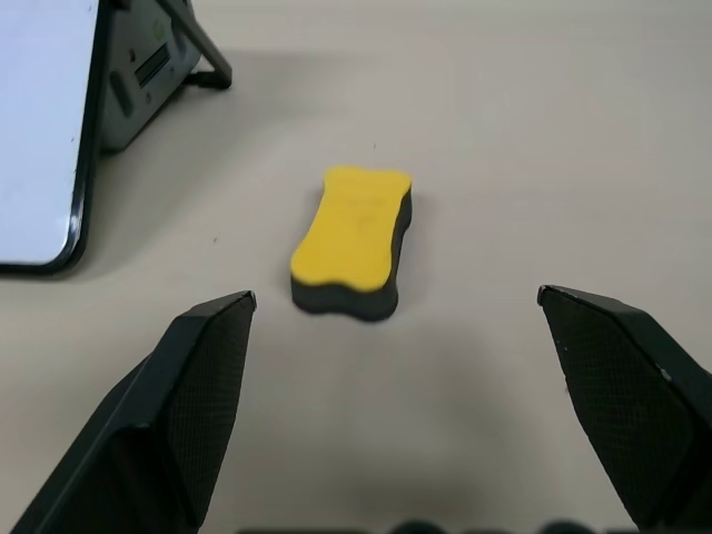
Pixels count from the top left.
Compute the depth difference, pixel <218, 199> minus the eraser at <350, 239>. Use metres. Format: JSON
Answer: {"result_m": 0.037}
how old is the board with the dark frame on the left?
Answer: Can't tell from the photo
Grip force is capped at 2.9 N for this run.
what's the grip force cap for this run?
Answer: The grip force cap is 2.9 N.
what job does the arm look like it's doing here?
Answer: Looks like it's lining up to pick up the yellow and black eraser.
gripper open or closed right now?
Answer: Open, fingers wide apart
